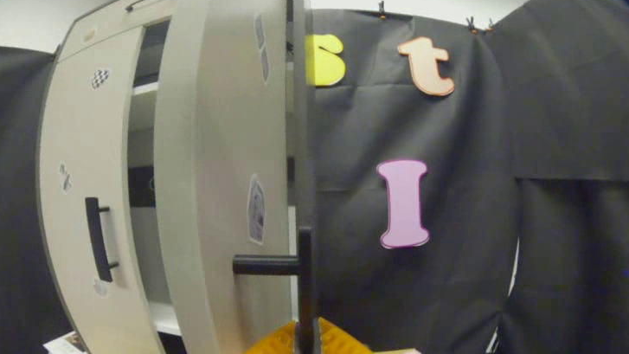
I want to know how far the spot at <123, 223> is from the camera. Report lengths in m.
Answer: 0.334m.
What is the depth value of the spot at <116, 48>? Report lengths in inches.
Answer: 13.6in.
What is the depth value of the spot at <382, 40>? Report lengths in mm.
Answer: 909mm.
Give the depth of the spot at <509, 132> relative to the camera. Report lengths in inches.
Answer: 32.9in.
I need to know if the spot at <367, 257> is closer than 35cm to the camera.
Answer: No.
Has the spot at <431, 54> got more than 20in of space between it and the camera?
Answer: Yes.
